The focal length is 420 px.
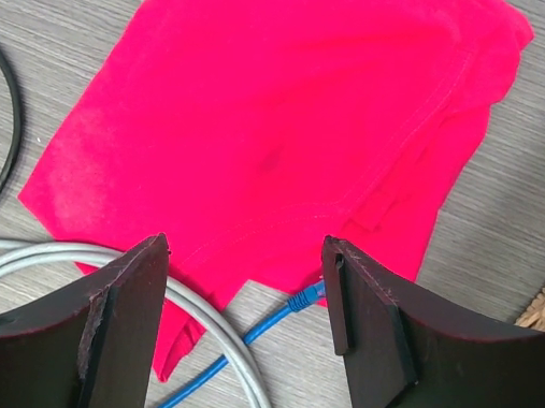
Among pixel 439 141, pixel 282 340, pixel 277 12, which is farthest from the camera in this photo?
pixel 282 340

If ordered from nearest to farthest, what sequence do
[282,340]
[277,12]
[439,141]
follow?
[277,12], [439,141], [282,340]

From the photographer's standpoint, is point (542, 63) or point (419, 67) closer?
point (419, 67)

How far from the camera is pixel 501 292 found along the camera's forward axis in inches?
11.22

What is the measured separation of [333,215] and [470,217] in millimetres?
95

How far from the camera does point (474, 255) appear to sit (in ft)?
0.93

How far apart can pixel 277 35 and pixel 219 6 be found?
3.8cm

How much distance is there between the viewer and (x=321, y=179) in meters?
0.26

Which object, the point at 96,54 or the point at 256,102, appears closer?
the point at 256,102

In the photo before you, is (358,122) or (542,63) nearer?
(358,122)

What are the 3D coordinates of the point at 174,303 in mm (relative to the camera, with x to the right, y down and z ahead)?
(-62, 63, 266)

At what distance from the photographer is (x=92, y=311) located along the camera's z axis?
8.1cm

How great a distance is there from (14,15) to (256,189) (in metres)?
0.20

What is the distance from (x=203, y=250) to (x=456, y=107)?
17.9 centimetres

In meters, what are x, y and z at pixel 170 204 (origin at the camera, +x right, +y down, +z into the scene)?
(-0.065, 0.000, 0.264)

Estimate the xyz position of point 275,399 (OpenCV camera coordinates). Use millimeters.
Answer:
(2, 133, 287)

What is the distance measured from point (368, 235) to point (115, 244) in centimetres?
16.2

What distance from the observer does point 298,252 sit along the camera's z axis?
0.27 m

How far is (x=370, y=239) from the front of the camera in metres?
0.27

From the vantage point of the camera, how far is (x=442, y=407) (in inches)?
2.55

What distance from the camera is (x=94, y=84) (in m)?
0.26

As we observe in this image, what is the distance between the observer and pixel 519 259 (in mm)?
284

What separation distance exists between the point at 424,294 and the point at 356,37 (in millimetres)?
190
